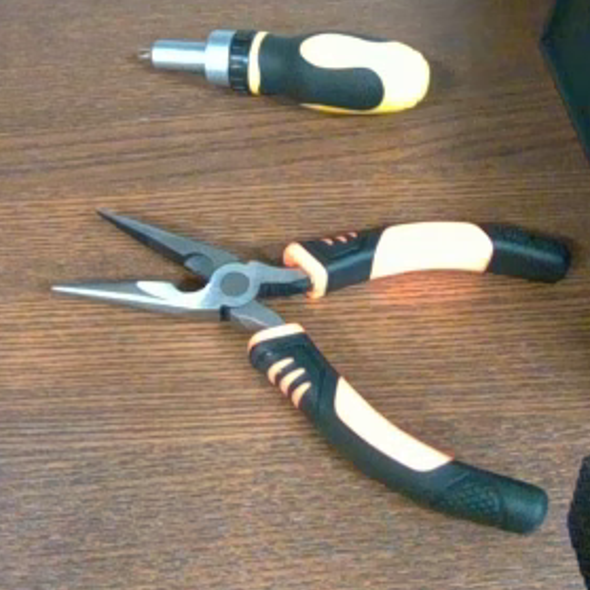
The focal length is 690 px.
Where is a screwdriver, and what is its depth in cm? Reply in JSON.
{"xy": [347, 72], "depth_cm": 25.1}
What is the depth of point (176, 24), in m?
0.31
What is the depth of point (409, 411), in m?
0.21
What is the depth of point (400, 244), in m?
0.22
